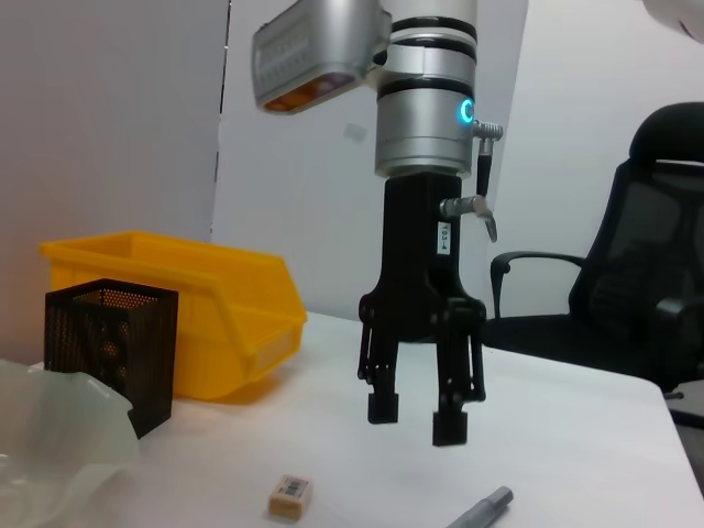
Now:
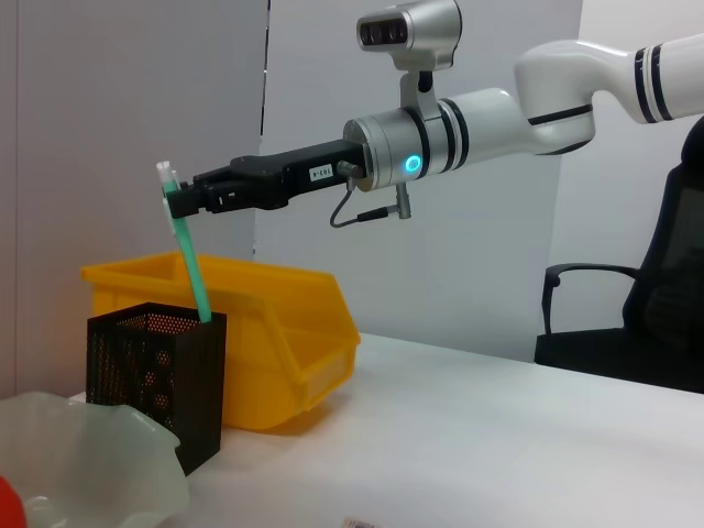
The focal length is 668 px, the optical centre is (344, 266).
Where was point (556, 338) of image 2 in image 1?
[504, 322]
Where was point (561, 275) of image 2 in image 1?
[511, 262]
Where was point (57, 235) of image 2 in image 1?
[17, 213]
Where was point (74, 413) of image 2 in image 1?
[32, 379]
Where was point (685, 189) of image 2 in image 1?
[633, 183]
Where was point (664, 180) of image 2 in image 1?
[613, 175]
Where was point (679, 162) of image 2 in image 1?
[627, 158]
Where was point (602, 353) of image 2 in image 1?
[547, 338]
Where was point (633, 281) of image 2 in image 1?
[579, 269]
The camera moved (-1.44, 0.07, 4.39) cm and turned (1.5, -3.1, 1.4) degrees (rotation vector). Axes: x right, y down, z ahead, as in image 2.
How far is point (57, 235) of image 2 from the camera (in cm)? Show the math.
Same point in image 1: (17, 213)
Lens distortion: small
With the camera's turn undone = (17, 213) rotated by (-1.5, 3.1, -1.4) degrees = (60, 239)
Disparity in y = 239 − 235 = 4 px, too small to triangulate
Depth ≈ 61.9 cm
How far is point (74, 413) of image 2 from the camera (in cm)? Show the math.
Same point in image 1: (32, 379)
Lens distortion: small
With the camera's turn undone = (32, 379) rotated by (-1.5, 3.1, -1.4) degrees = (77, 401)
Disparity in y = 401 − 413 = -12 px
Pixels from centre = 401 − 266 = 135 px
Depth = (focal length × move down − pixels from centre × move ahead) / disparity = (668 × 0.07 − 135 × 4.39) / (-12) = (46.76 − 592.65) / (-12) = -545.89 / (-12) = 45.5 cm
